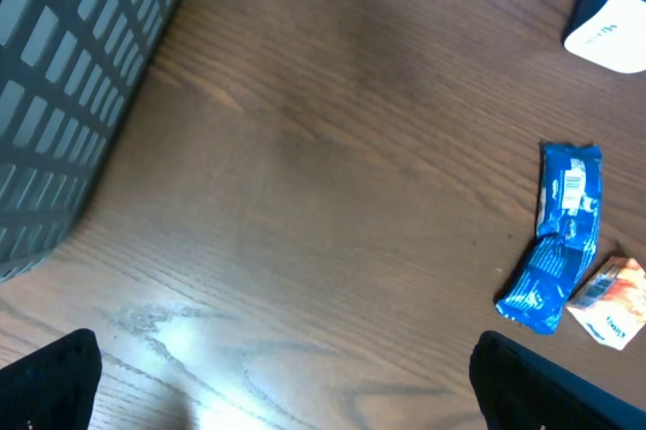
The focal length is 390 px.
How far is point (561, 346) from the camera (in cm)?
39.2
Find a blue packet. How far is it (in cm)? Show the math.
Location: (562, 255)
Opposite edges: (531, 327), (584, 147)
Apparent span = sqrt((584 - 531)**2 + (327 - 147)**2) = 188 px
Real span ~ 18.7 cm
Depth = focal length * real span / apparent span = 390 * 18.7 / 188 = 38.8 cm
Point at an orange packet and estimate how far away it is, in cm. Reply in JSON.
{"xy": [618, 299], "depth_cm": 36.4}
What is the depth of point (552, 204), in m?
0.37
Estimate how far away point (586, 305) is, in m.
0.37
